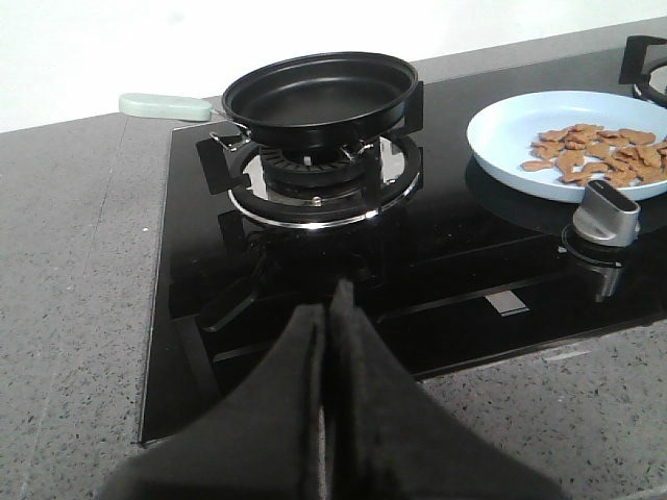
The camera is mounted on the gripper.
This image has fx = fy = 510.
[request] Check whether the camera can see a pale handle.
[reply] yes
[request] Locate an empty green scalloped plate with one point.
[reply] can't see any empty green scalloped plate
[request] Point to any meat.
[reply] (595,151)
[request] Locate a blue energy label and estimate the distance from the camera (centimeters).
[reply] not in this picture
